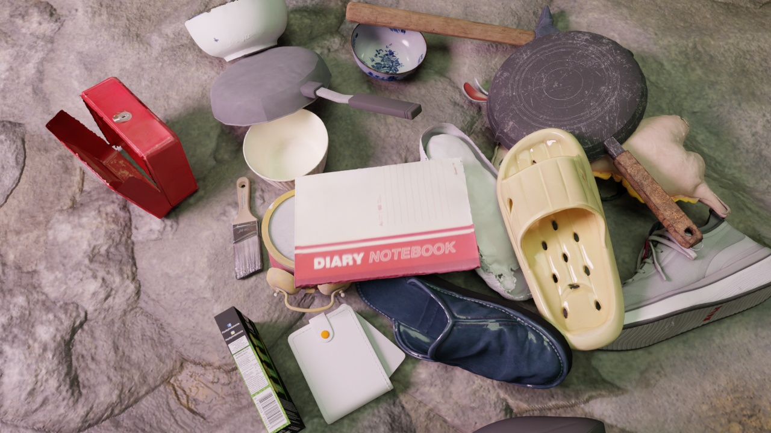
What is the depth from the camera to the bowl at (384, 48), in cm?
82.5
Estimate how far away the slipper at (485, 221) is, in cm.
70.0
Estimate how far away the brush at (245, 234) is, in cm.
75.3
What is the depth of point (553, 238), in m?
0.568
